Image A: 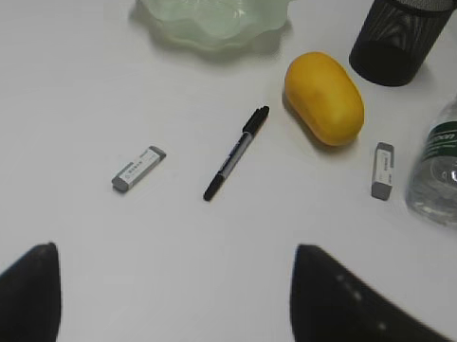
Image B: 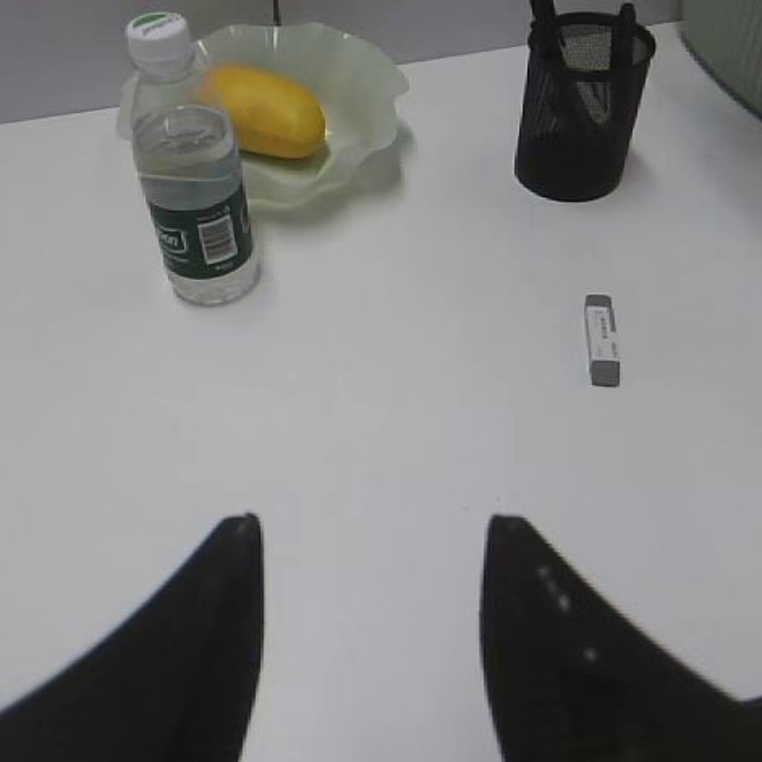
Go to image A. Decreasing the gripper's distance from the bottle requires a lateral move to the right.
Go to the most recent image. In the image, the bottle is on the left.
